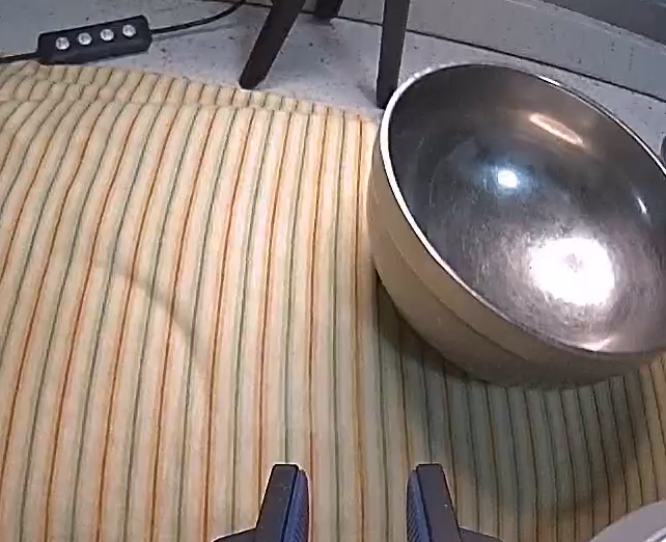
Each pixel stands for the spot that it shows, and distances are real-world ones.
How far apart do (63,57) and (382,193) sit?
0.231m

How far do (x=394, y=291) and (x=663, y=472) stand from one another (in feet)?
0.510

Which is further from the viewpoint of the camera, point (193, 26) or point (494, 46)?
point (494, 46)

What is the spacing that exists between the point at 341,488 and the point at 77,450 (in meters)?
0.095

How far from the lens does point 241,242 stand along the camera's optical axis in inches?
10.46

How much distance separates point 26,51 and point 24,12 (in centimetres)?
4.4

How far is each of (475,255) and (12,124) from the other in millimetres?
221

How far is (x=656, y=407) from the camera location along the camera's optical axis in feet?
0.890

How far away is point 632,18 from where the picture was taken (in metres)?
0.441

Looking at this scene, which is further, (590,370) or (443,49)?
(443,49)

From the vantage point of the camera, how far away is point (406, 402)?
0.243 m

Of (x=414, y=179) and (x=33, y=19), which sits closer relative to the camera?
(x=414, y=179)

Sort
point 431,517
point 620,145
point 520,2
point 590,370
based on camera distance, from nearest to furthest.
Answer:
point 431,517
point 590,370
point 620,145
point 520,2

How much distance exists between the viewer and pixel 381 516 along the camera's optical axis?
8.52 inches

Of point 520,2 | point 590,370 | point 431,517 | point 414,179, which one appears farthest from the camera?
point 520,2

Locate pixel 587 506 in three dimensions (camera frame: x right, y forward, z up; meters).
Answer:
(0.105, 0.236, -0.096)

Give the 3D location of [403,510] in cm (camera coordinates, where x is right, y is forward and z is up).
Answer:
(2.5, 22.0, -8.7)

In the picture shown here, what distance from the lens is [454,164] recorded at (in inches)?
10.42

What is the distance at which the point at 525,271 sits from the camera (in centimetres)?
26.0

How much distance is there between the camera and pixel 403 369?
25.1 cm

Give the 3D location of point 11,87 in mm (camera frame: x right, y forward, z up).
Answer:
(-175, 309, 102)

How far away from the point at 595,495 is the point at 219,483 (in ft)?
0.505

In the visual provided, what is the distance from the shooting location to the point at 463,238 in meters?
0.255
